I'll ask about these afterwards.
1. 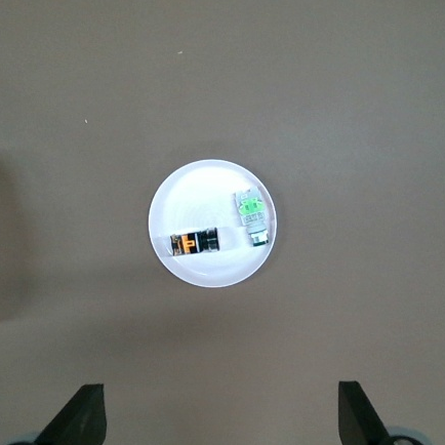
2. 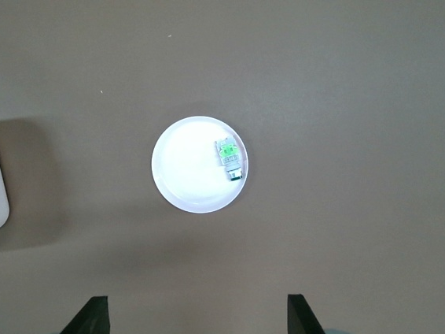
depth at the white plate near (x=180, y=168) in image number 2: 596 millimeters
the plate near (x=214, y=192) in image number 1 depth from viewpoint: 580 millimeters
